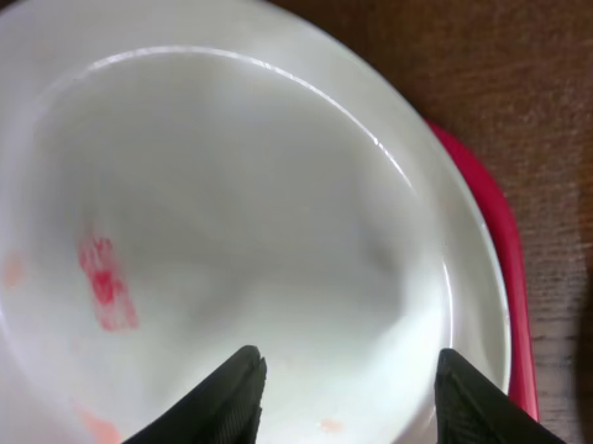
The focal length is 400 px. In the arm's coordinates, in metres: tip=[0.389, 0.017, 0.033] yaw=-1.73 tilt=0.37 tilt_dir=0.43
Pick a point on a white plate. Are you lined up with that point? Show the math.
White plate: at (201, 185)
Spot straight below the gripper: (364, 326)
Error right in the picture ~ -0.051 m
Error up in the picture ~ 0.041 m
Picture right, in the arm's axes = (cos(yaw), sin(yaw)) = (cos(-1.73), sin(-1.73)) = (-0.159, -0.987)
Picture up, in the arm's axes = (-sin(yaw), cos(yaw)) = (0.987, -0.159)
Move = error right * picture right + error up * picture up = -0.051 * (-0.159, -0.987) + 0.041 * (0.987, -0.159) = (0.049, 0.044) m
Target = tip + move = (0.389, 0.017) + (0.049, 0.044) = (0.438, 0.061) m
Distance to move = sqrt(0.049**2 + 0.044**2) = 0.066 m
Lined up (within 0.02 m)? 0.066 >= 0.02, so no
